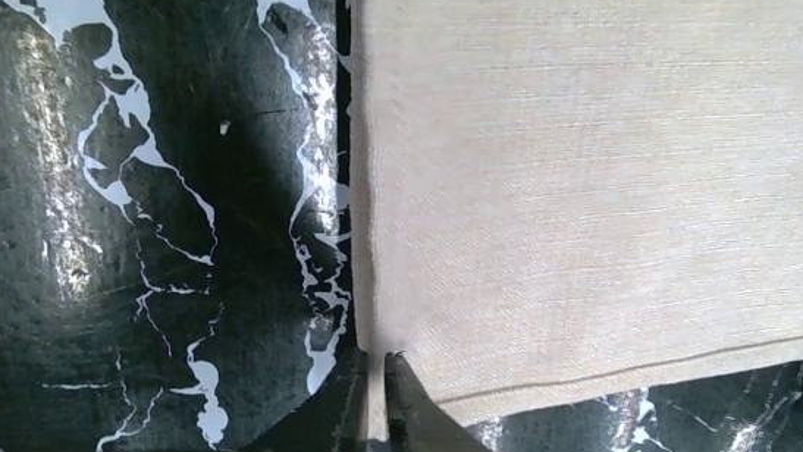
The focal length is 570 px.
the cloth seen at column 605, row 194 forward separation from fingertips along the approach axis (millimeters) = 49
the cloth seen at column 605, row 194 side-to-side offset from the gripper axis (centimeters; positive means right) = +6.6
